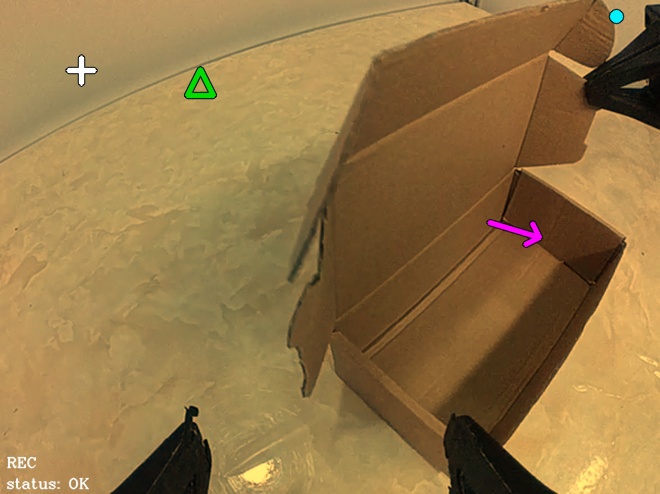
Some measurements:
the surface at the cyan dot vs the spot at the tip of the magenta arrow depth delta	18.6 cm.
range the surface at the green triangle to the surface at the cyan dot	65.6 cm.
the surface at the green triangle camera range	41.3 cm.
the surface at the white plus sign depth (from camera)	37.6 cm.
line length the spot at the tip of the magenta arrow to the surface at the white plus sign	50.8 cm.
